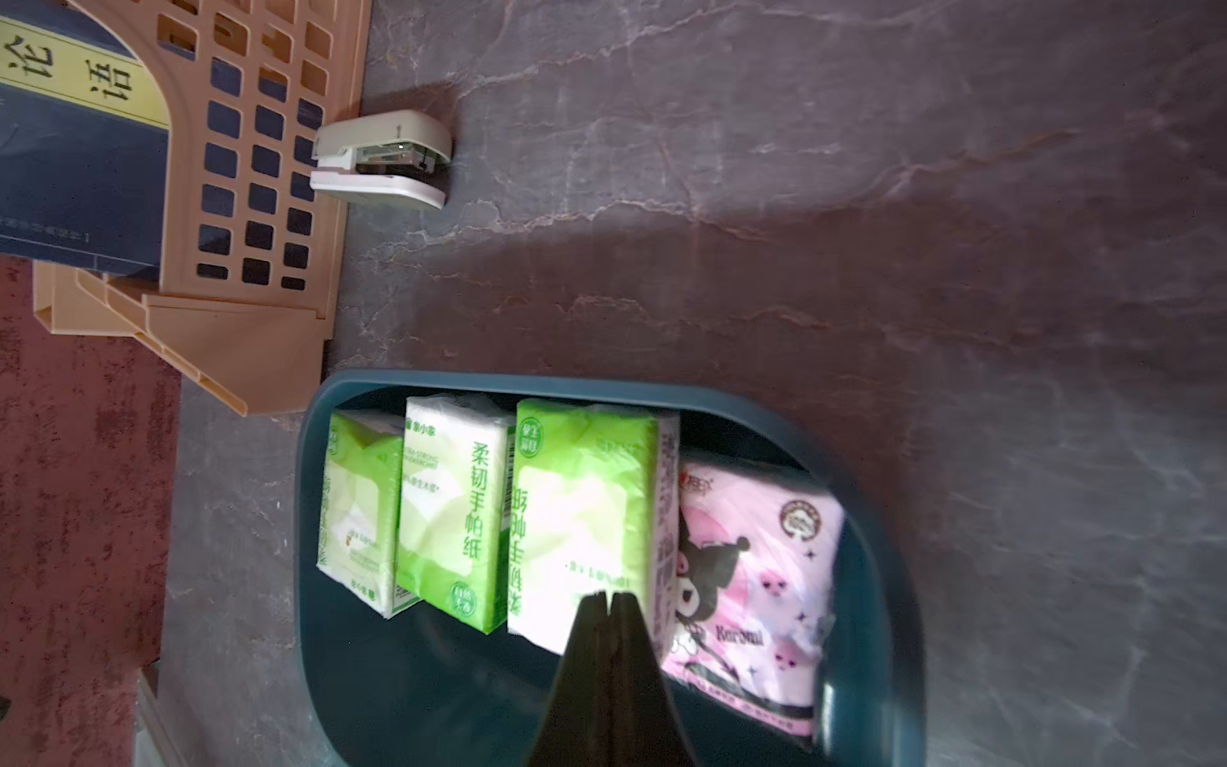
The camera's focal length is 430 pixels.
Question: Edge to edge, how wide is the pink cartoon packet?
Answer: To grasp the pink cartoon packet, the gripper must open about 4.5 cm.

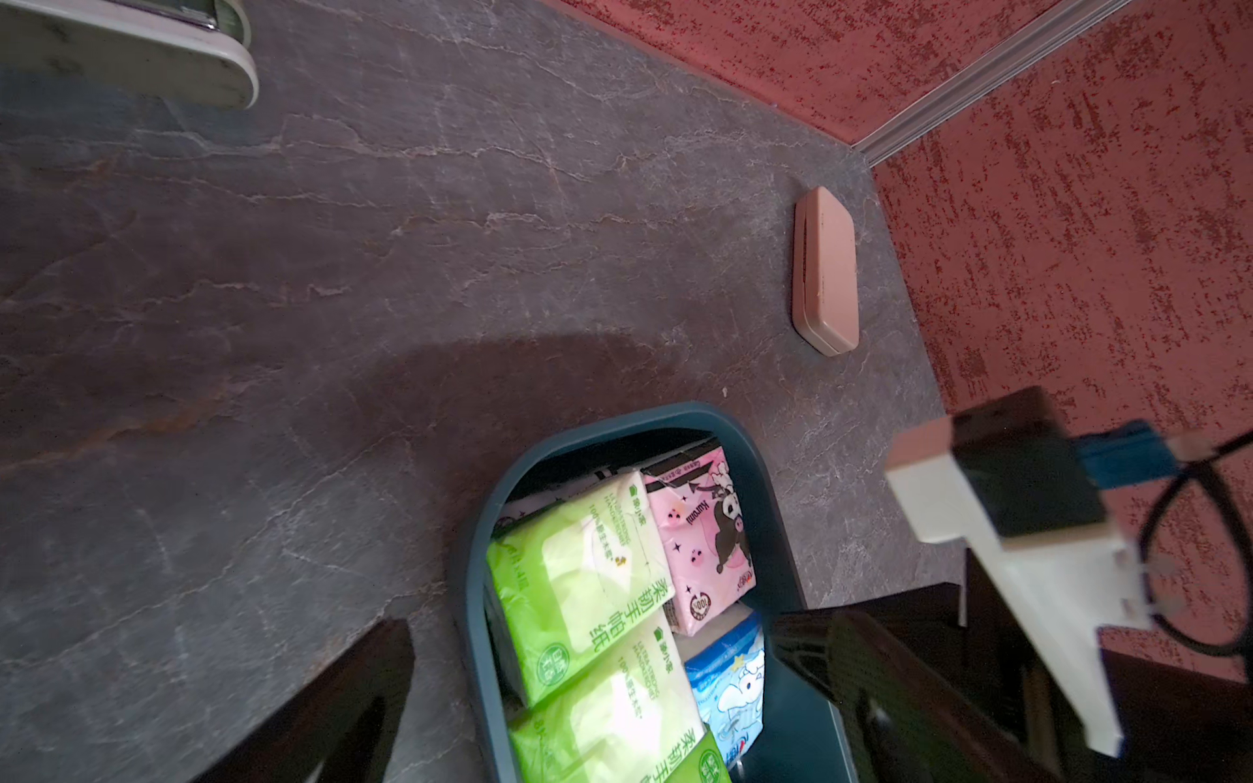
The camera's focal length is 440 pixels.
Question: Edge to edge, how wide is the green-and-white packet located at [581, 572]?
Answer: To grasp the green-and-white packet located at [581, 572], the gripper must open about 6.9 cm.

